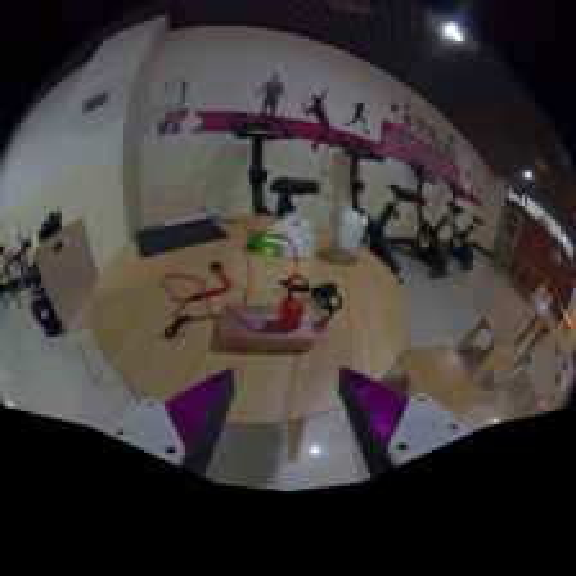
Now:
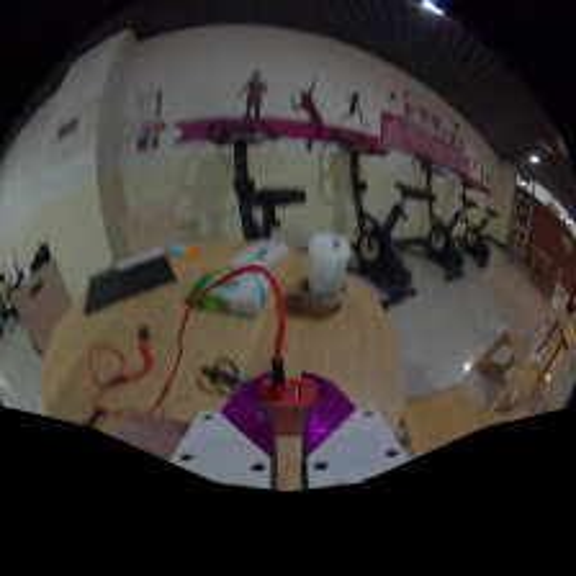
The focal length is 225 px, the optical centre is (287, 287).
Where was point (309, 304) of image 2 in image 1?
[337, 256]
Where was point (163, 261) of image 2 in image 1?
[208, 222]
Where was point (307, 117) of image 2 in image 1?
[315, 120]
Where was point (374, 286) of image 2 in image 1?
hidden
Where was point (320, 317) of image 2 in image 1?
[347, 265]
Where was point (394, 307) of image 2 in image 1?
hidden
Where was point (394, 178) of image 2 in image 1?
[389, 182]
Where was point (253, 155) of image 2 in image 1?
[267, 149]
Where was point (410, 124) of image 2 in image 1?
[407, 134]
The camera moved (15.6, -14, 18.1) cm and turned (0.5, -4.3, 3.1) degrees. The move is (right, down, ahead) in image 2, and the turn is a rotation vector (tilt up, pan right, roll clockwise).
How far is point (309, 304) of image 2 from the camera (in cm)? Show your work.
In image 1: (337, 256)
Lens distortion: small
Without the rotation = (337, 256) rotated by (-0.5, 4.3, -3.1) degrees = (353, 254)
Parallax in y = 254 - 304 = -50 px
Pixels from centre = 254 - 287 = -33 px
Depth = (focal length * move down - pixels from centre * move ahead) / parallax = (225 * (-14) - (-33) * 18.1) / (-50) = (-3150 - (-597.3)) / (-50) = -2552.7 / (-50) = 51.1 cm
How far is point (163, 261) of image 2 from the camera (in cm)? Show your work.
In image 1: (208, 222)
Lens distortion: too large to triangulate
Estimated depth ≈ 65.0 cm
